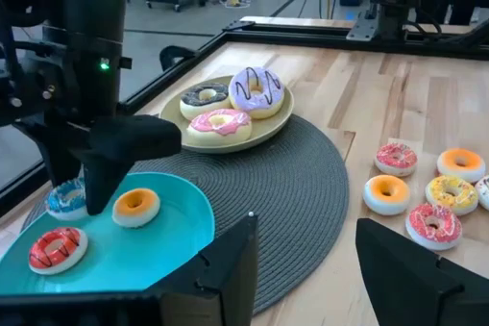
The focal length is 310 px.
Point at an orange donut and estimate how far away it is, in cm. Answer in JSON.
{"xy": [134, 204], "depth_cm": 33.6}
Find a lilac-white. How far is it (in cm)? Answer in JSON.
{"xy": [256, 87], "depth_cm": 46.3}
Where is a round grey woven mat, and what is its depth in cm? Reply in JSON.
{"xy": [300, 183], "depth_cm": 36.4}
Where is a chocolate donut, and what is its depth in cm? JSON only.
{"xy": [206, 94], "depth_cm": 47.6}
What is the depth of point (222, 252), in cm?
7.5
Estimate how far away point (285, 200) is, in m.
0.345
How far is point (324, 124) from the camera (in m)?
0.451
